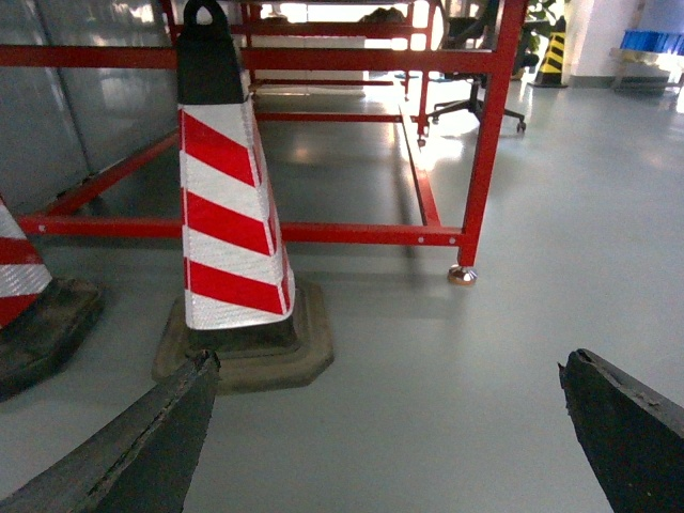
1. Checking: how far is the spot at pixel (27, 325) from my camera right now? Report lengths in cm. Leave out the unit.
89.4
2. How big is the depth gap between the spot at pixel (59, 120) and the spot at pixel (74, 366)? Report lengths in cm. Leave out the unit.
57.1
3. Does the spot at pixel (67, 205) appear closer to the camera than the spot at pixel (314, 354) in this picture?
nope
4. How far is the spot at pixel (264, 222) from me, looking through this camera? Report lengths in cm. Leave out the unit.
78.2
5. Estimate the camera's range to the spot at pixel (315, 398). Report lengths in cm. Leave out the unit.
83.0
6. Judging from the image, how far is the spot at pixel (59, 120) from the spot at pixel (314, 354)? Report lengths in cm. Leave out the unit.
128.9
